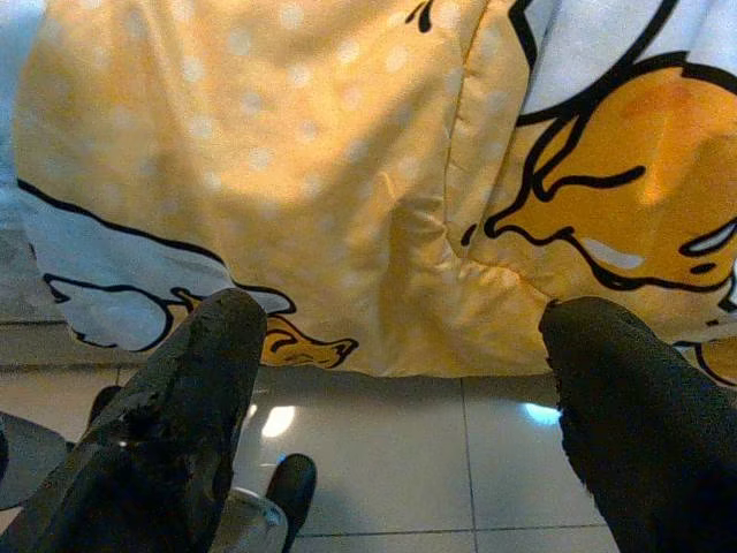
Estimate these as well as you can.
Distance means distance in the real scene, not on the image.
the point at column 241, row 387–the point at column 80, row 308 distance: 33.5 cm
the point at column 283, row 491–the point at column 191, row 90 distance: 57.0 cm
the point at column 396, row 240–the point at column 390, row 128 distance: 7.7 cm
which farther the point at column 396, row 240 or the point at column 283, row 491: the point at column 283, row 491
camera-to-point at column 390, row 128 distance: 22.0 cm
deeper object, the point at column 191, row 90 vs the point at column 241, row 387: the point at column 191, row 90
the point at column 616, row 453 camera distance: 7.5 cm
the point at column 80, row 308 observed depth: 35.2 cm
